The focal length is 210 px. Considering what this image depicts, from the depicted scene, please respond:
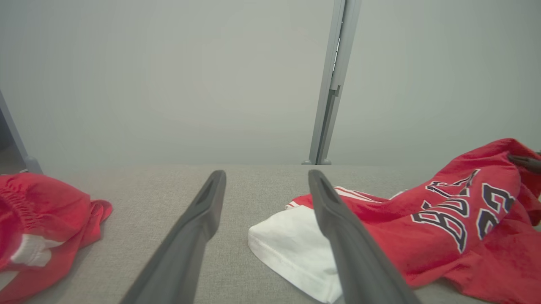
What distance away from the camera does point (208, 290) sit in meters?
0.185

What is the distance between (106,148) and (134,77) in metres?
0.255

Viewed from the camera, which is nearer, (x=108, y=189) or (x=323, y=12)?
(x=108, y=189)

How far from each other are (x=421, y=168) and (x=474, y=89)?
0.475 meters

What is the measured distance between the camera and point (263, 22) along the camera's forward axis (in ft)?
1.790

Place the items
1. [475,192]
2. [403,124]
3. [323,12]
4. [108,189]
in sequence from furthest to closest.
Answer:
1. [403,124]
2. [323,12]
3. [108,189]
4. [475,192]

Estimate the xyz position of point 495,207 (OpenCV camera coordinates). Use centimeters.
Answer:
(26.2, 5.5, 23.0)

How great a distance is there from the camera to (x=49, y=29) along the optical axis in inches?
19.20

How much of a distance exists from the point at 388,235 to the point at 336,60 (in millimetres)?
566

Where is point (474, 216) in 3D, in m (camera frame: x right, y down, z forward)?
(0.221, 0.061, 0.217)

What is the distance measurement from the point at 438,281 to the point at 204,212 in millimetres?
254

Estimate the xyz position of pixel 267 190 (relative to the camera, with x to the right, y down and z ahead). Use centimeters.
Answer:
(-0.7, 4.8, 33.4)

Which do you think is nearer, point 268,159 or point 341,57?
point 341,57

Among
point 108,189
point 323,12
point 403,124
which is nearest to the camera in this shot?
point 108,189

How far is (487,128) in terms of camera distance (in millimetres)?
743

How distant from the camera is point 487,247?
23.8 centimetres

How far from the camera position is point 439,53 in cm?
61.4

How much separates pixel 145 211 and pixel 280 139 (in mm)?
491

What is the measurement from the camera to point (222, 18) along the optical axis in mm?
531

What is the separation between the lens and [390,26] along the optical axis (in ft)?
1.887

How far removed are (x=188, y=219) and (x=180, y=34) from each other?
24.41 inches

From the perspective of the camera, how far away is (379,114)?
0.693m

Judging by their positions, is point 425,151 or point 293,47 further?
point 425,151
